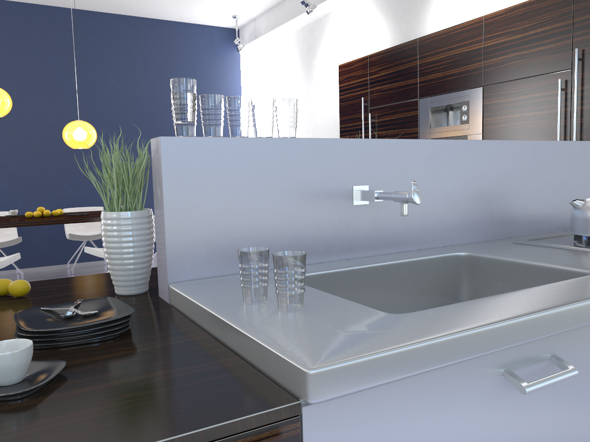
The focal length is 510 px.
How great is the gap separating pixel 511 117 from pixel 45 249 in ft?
19.8

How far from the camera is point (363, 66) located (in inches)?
231

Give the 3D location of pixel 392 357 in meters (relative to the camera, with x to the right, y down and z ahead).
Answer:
(0.16, 0.22, 0.82)

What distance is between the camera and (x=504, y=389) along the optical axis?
1.01 meters

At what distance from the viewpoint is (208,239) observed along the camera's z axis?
4.67 feet

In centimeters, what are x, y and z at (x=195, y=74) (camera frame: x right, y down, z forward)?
(-154, -226, 787)

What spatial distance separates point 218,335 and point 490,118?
3996 mm

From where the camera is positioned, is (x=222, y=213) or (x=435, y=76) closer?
(x=222, y=213)

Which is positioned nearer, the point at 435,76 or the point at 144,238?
the point at 144,238

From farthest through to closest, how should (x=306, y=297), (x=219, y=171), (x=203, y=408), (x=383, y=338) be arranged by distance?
1. (x=219, y=171)
2. (x=306, y=297)
3. (x=383, y=338)
4. (x=203, y=408)

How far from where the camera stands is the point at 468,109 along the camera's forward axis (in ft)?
15.1

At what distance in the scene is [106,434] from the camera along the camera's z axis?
0.69 meters

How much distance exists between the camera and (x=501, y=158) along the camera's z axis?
2001mm

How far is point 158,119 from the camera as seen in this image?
7.64m

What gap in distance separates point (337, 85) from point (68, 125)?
3209 mm

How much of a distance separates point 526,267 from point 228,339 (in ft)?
3.31

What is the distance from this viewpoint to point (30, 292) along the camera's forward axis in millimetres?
1554

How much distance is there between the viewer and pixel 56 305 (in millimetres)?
1204

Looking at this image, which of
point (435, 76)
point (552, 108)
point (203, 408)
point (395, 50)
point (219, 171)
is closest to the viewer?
point (203, 408)

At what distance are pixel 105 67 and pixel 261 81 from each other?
7.83 feet

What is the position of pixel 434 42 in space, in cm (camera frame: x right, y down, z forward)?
(134, -172, 492)

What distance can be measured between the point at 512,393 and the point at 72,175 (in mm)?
7099

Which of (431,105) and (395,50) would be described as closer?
(431,105)
